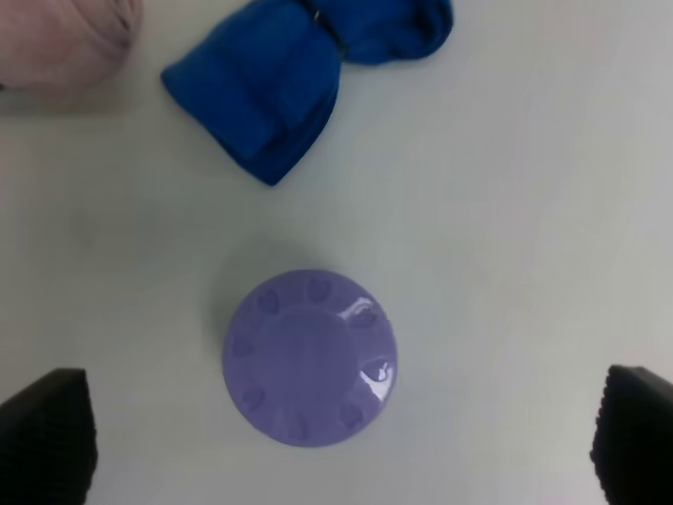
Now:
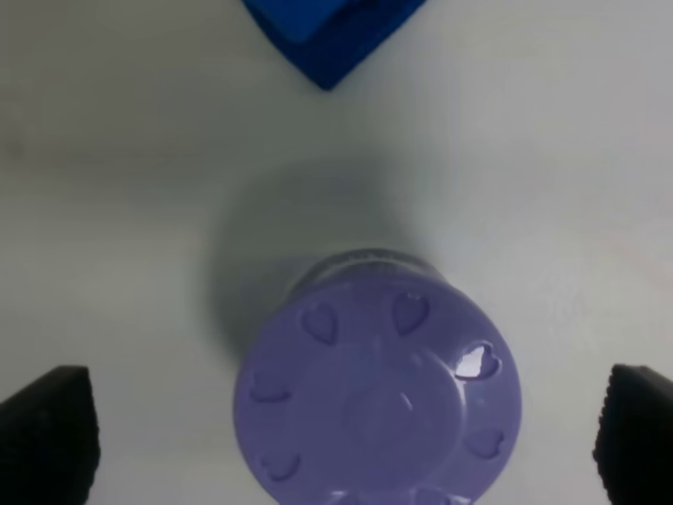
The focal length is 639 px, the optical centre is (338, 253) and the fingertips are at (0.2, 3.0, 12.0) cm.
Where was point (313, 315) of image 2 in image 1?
[264, 297]
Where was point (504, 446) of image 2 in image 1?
[388, 373]
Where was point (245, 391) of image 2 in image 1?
[229, 351]
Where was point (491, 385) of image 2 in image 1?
[373, 330]
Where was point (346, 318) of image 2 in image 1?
[283, 296]
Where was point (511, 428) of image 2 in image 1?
[391, 359]
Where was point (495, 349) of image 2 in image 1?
[373, 308]
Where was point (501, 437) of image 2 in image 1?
[384, 365]
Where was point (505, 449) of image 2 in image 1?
[389, 376]
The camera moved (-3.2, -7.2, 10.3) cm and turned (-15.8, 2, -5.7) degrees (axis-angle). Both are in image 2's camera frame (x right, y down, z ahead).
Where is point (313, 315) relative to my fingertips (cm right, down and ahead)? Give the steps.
In image 1: (264, 297)
Lens distortion: small
Corrected for the turn = (264, 297) rotated by (15.8, -2, 5.7) degrees = (244, 110)
Shift in y = 110 - 315 = -205 px
Pixels from centre = 110 - 253 = -143 px
Depth = (focal length * move down - pixels from centre * move ahead) / shift = (639 * (-7.2) - (-143) * 10.3) / (-205) = (-4600.8 - (-1472.9)) / (-205) = -3127.9 / (-205) = 15.3 cm
Right of the camera = (x - centre x) * depth / focal length = (313 - 338) * 15.3 / 639 = -0.6 cm
Down from the camera = (y - centre y) * depth / focal length = (315 - 253) * 15.3 / 639 = 1.5 cm
Offset = (right, down, depth) - fingertips = (-0.6, 1.5, 15.3) - (0.2, 3.0, 12.0) = (-0.8, -1.5, 3.3) cm
Is that point where the fingertips would close? no
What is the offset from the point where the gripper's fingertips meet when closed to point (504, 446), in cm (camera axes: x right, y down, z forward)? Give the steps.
In image 1: (388, 373)
Lens distortion: small
Corrected for the turn = (388, 373) rotated by (15.8, -2, 5.7) degrees = (362, 199)
Shift in y = 199 - 446 = -247 px
Pixels from centre = 199 - 253 = -54 px
Depth = (focal length * move down - pixels from centre * move ahead) / shift = (639 * (-7.2) - (-54) * 10.3) / (-247) = (-4600.8 - (-556.2)) / (-247) = -4044.6 / (-247) = 16.4 cm
Right of the camera = (x - centre x) * depth / focal length = (504 - 338) * 16.4 / 639 = 4.3 cm
Down from the camera = (y - centre y) * depth / focal length = (446 - 253) * 16.4 / 639 = 5.0 cm
Offset = (right, down, depth) - fingertips = (4.3, 5.0, 16.4) - (0.2, 3.0, 12.0) = (4.1, 2.0, 4.4) cm
Is that point where the fingertips would close? no
